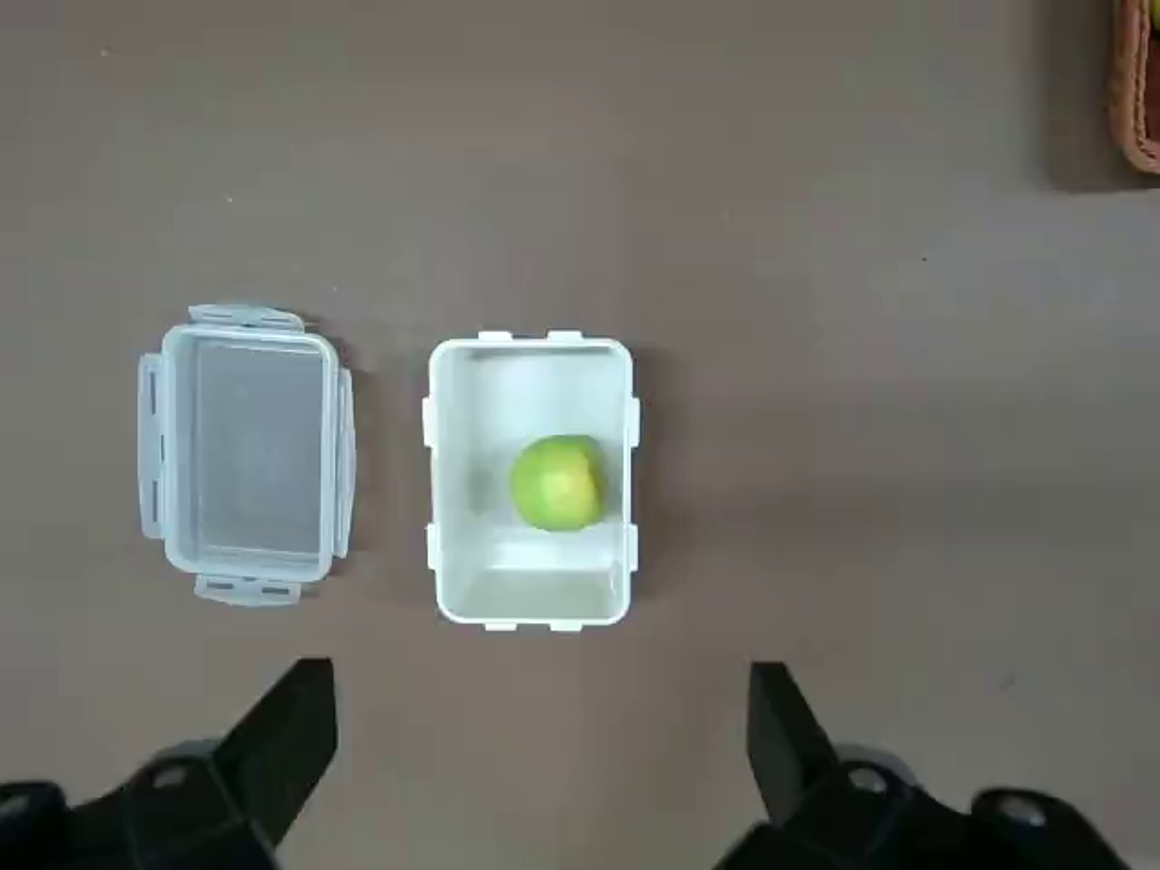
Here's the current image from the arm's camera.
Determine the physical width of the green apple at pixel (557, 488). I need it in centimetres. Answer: 7.4 centimetres
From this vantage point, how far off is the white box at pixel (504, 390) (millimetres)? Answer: 623 millimetres
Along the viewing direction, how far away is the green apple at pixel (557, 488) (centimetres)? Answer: 56.2 centimetres
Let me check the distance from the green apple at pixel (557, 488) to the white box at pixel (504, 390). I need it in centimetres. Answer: 11.4 centimetres
